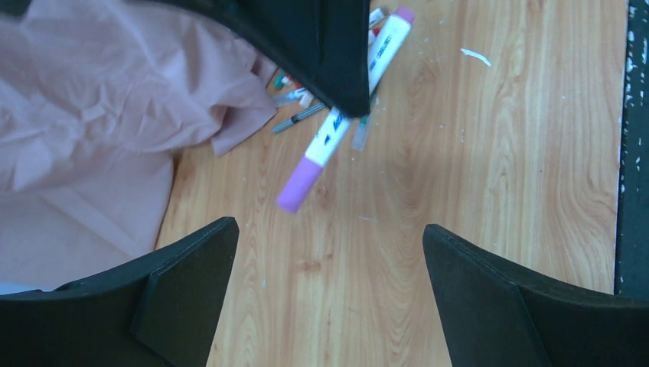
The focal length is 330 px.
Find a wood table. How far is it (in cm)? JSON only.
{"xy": [474, 138], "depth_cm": 31.2}
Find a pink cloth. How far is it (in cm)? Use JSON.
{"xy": [92, 115], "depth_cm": 35.8}
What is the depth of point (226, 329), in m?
0.466
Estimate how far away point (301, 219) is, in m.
0.412
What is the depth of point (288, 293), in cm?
41.3
